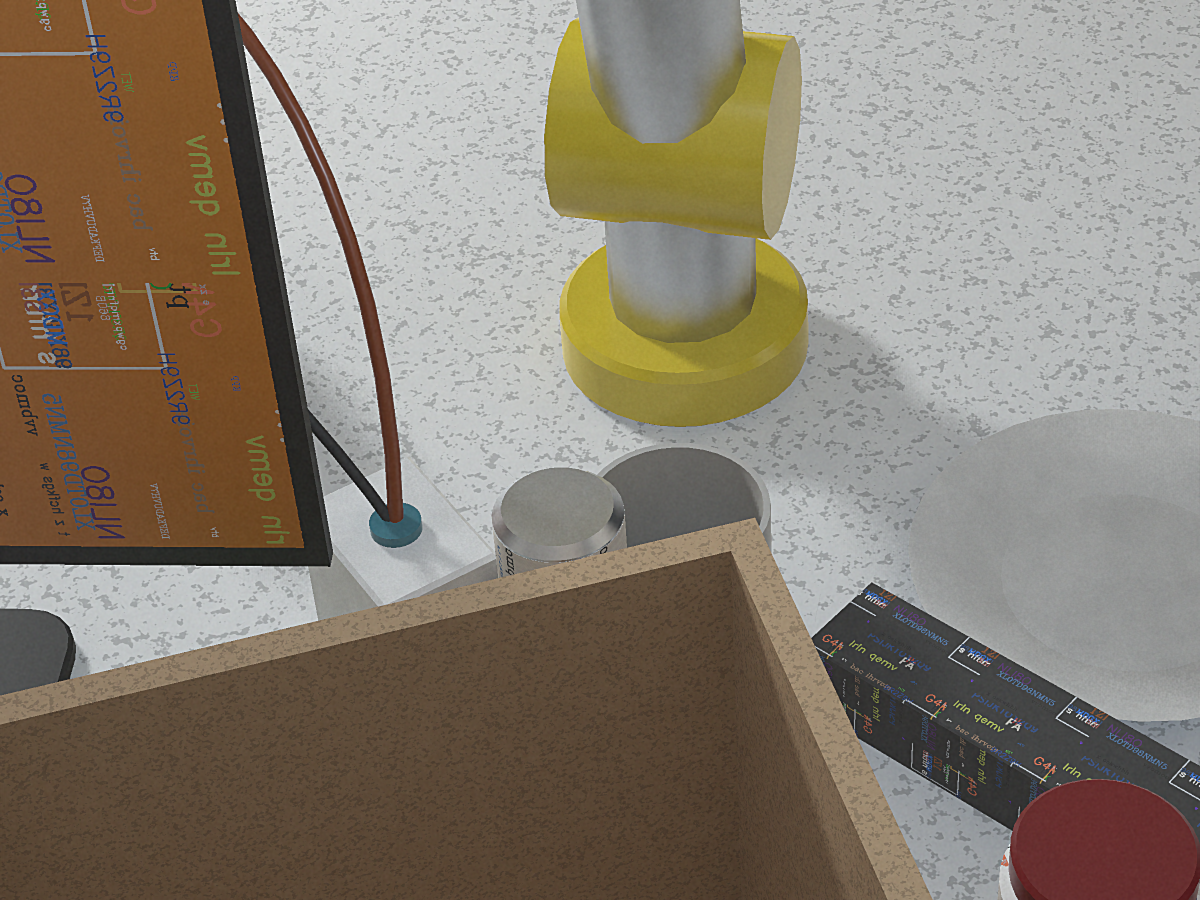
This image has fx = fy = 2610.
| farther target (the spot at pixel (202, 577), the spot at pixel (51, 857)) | spot at pixel (202, 577) |
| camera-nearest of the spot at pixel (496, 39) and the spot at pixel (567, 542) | spot at pixel (567, 542) |
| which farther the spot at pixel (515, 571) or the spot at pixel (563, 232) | spot at pixel (563, 232) |
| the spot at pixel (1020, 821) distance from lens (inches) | 36.1 |
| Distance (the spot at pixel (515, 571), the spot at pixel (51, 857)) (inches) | 8.8 |
